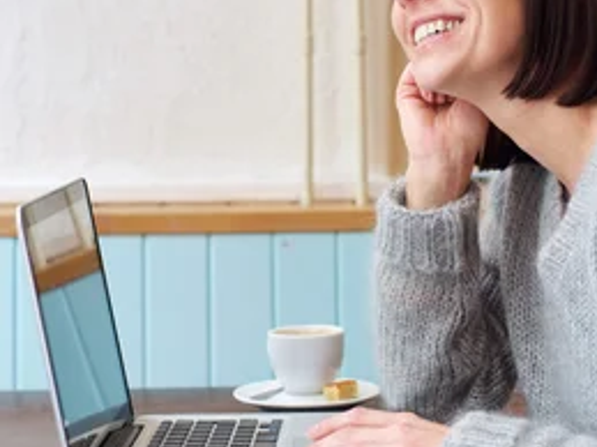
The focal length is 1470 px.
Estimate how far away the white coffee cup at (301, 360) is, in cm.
156.6
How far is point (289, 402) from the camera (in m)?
1.540
